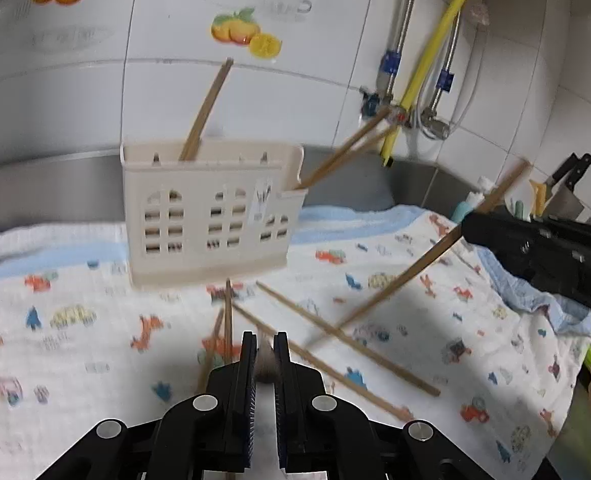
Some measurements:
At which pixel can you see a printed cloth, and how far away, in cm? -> column 9, row 340, 18.9 centimeters
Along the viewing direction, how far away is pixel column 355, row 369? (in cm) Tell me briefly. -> About 28.4 centimeters from the camera.
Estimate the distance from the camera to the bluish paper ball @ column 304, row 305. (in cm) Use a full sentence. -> I'd need a view that shows the bluish paper ball, and this one doesn't.
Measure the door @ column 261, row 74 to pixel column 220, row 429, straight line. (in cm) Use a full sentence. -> This image doesn't seem to have a door in it.
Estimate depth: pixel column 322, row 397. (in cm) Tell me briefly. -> Roughly 7.9 centimeters.
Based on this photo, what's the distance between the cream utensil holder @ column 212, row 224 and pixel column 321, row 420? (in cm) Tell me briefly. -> I get 24.7 centimeters.
